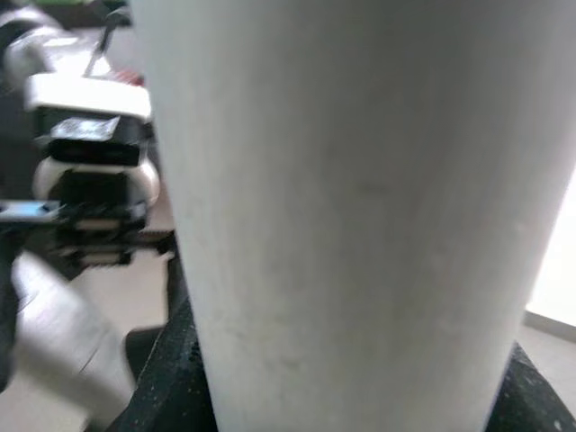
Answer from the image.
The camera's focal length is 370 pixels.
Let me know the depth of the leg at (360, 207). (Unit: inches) Roughly 1.8 inches
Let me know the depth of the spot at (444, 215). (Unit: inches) Roughly 1.9 inches
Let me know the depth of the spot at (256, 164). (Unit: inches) Roughly 1.8 inches
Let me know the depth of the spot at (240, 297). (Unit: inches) Roughly 2.2 inches
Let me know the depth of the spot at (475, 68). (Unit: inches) Roughly 1.6 inches
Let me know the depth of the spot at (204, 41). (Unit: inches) Roughly 1.7 inches
